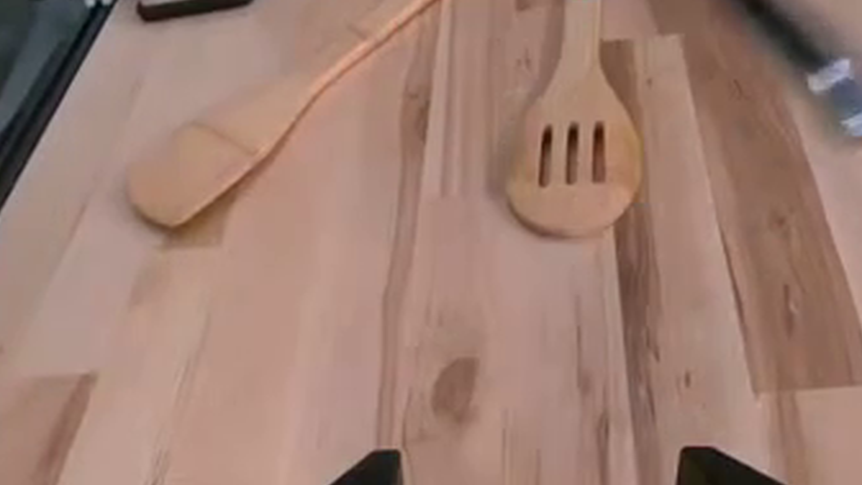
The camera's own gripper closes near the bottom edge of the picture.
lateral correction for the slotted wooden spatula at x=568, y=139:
Right
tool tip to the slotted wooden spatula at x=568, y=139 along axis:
0.303 metres
